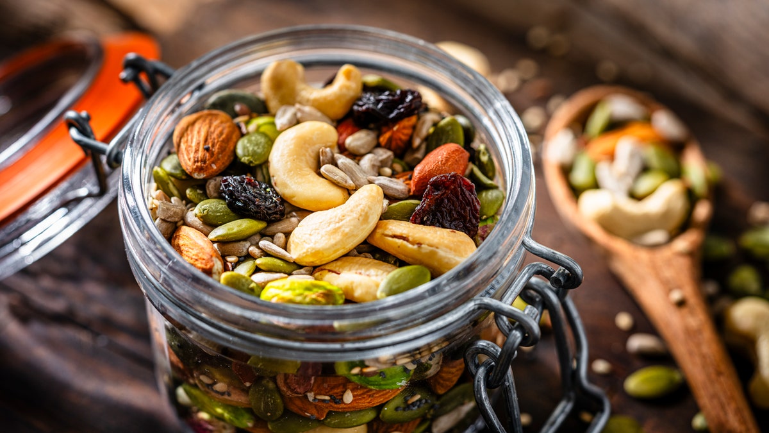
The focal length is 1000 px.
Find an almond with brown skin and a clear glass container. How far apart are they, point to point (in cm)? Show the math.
Almond with brown skin: pixel (336, 398), depth ≈ 20.4 cm
Clear glass container: pixel (324, 340), depth ≈ 19.1 cm
Difference in the image plane ≈ 1.3 cm
Depth difference = 20.4 - 19.1 = 1.3 cm
Total distance = √(difference in the image plane² + depth difference²) = √(1.3² + 1.3²) = 1.8 cm
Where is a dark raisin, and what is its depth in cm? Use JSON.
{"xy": [385, 107], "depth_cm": 22.1}
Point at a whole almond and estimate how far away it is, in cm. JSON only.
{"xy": [205, 142], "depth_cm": 21.3}
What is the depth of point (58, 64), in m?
0.312
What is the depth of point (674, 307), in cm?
27.1
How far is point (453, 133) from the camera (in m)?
0.220
